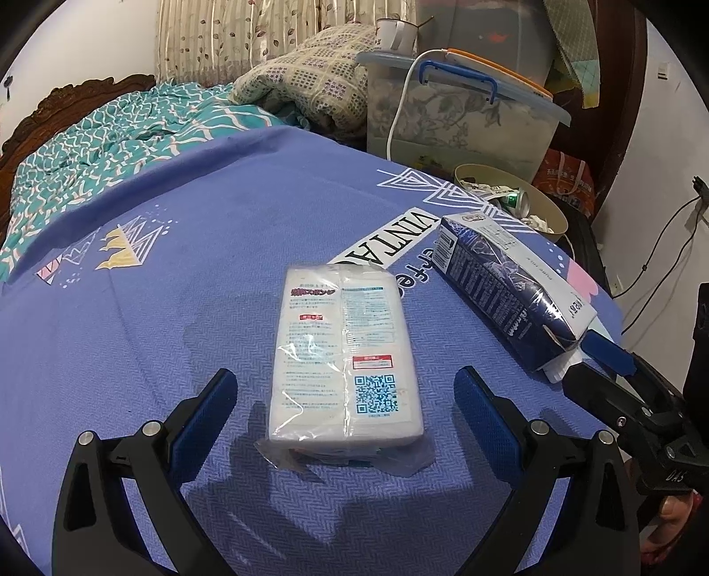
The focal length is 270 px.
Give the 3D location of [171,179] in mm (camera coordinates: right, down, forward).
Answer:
(-273, -182, 328)

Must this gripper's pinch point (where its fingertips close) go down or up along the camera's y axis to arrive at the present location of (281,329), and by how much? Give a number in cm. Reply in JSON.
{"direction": "up", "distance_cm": 2.0}

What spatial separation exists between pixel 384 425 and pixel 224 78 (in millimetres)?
1901

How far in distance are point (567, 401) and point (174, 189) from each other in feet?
1.69

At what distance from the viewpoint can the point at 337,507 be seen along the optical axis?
0.10 metres

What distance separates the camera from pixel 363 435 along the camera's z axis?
93mm

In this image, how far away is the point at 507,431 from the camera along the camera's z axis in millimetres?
65

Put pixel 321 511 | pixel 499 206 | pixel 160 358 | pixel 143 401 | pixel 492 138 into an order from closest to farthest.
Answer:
pixel 321 511, pixel 143 401, pixel 160 358, pixel 499 206, pixel 492 138

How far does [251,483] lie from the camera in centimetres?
10.0

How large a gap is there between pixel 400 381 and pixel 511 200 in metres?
0.41

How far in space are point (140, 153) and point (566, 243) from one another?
1.28 meters

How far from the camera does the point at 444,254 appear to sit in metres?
0.19

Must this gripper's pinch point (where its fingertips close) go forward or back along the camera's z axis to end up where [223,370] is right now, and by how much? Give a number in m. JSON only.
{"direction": "back", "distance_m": 0.029}

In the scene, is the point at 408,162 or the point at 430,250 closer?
the point at 430,250

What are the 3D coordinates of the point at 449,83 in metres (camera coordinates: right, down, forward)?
(0.194, -0.409, 0.374)

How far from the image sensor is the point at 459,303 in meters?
0.18

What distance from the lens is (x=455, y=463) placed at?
110mm

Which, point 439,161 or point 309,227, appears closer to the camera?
point 309,227

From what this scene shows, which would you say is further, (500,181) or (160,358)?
(500,181)

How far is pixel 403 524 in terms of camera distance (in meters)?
0.09

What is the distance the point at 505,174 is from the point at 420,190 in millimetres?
266

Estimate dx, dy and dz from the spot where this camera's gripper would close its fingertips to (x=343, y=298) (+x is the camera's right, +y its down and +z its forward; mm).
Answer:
(-2, -34, 1)

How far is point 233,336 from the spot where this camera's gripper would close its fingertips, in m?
0.07

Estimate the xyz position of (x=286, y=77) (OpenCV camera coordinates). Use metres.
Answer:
(-0.142, -0.506, 0.465)

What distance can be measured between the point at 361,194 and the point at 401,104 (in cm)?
28.5

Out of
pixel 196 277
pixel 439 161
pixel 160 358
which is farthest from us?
pixel 439 161

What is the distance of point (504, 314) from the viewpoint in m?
0.15
